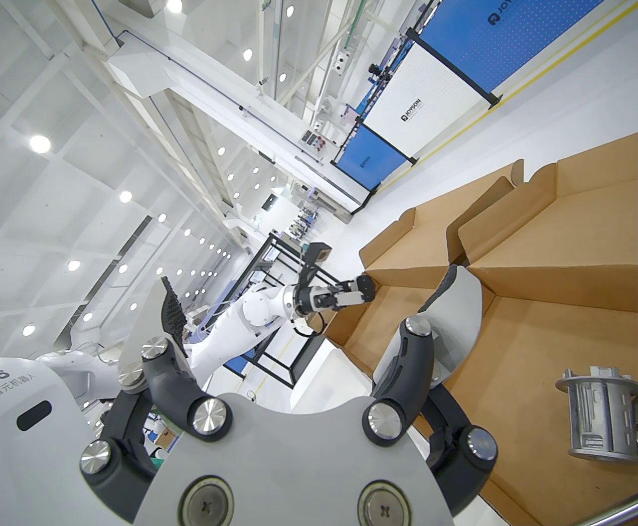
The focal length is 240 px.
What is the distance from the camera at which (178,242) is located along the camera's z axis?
5121mm

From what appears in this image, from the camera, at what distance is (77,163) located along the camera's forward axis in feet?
8.483

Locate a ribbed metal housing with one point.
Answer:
(597, 419)

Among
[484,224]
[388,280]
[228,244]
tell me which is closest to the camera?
[484,224]

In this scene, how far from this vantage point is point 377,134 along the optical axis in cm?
387.1

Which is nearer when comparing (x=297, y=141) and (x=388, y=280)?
(x=388, y=280)

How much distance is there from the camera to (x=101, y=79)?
7.520ft

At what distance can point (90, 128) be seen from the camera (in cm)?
252.3

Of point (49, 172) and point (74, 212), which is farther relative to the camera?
point (74, 212)

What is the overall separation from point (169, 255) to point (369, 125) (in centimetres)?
462.3

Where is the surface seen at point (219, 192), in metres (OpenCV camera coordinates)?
(-1.886, -1.364, 5.176)

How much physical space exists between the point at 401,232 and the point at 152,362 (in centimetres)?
71.3

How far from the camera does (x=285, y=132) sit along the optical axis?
10.781 feet

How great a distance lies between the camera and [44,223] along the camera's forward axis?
2566mm

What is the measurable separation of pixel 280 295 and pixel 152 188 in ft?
13.949

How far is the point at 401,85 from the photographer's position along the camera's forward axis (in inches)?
118.06

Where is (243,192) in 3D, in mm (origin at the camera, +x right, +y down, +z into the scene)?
(-1352, -1364, 5142)

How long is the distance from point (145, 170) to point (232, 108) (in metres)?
1.714
